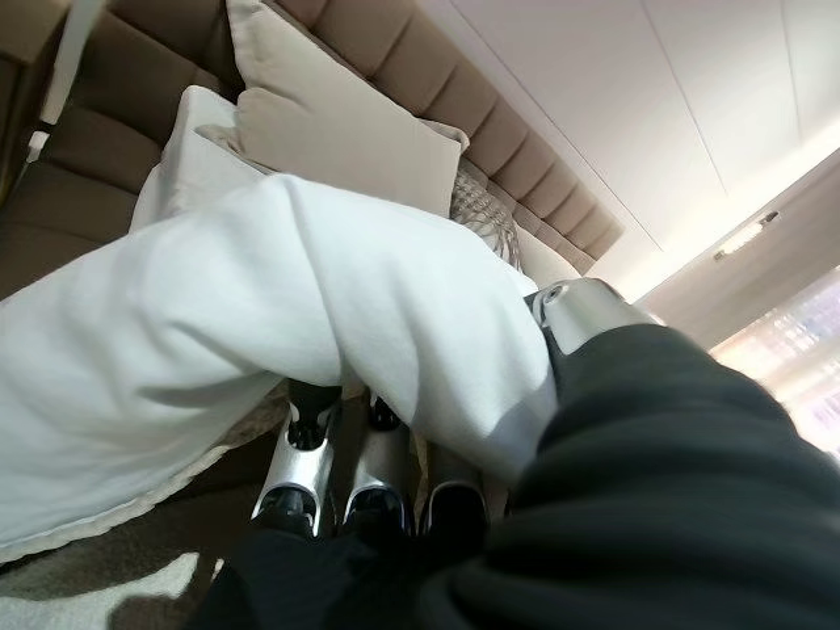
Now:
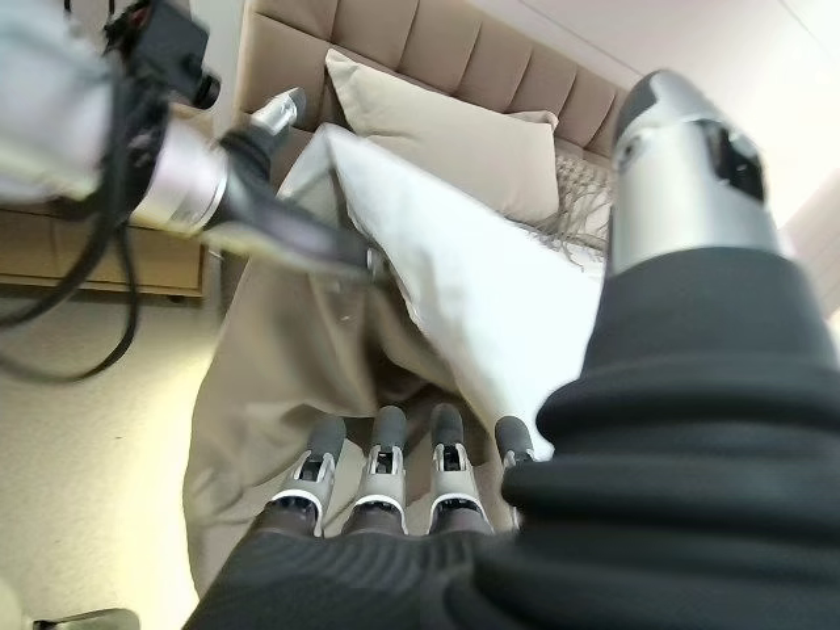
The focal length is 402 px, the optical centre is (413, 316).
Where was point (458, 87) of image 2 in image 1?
[376, 73]
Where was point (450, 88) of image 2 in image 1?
[367, 71]
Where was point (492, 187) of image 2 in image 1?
[382, 186]
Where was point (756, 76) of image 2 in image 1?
[648, 160]
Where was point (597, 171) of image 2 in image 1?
[493, 203]
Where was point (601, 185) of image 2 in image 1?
[491, 217]
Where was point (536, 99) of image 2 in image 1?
[451, 113]
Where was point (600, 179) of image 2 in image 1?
[493, 211]
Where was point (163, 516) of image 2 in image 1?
out of view
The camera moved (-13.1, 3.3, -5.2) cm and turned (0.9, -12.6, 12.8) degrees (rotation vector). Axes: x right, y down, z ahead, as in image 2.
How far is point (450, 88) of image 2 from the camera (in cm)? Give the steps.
Same point in image 1: (367, 71)
Lens distortion: small
Corrected for the turn = (367, 71) rotated by (-0.9, 12.6, -12.8) degrees = (404, 89)
Disparity in x = 404 - 450 = -46 px
Pixels from centre = 404 - 413 = -9 px
Depth = (focal length * move right - pixels from centre * move ahead) / disparity = (402 * (-13.1) - (-9) * (-5.2)) / (-46) = (-5266.2 - 46.8) / (-46) = -5313 / (-46) = 115.5 cm
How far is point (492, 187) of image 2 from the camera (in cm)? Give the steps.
Same point in image 1: (382, 186)
Lens distortion: small
Corrected for the turn = (382, 186) rotated by (-0.9, 12.6, -12.8) degrees = (443, 193)
Disparity in x = 443 - 492 = -49 px
Pixels from centre = 443 - 413 = 30 px
Depth = (focal length * move right - pixels from centre * move ahead) / disparity = (402 * (-13.1) - 30 * (-5.2)) / (-49) = (-5266.2 - (-156)) / (-49) = -5110.2 / (-49) = 104.3 cm
